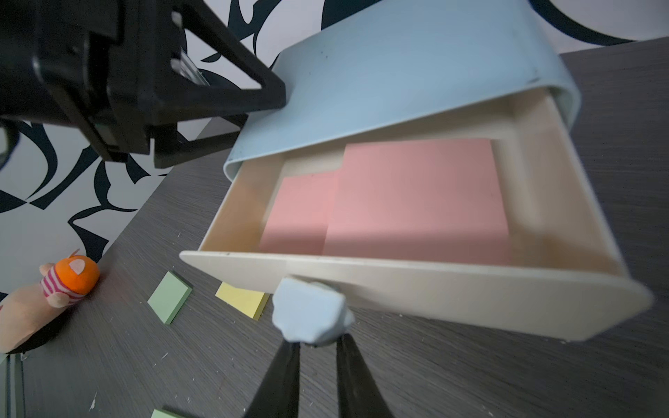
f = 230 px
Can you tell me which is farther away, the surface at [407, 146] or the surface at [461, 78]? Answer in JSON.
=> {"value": "surface at [407, 146]"}
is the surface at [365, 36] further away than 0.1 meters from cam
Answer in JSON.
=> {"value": true}
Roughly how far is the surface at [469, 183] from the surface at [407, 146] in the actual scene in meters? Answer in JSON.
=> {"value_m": 0.040}
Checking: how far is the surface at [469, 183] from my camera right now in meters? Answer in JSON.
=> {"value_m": 0.115}
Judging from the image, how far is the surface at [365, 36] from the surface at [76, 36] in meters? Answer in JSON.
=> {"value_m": 0.148}
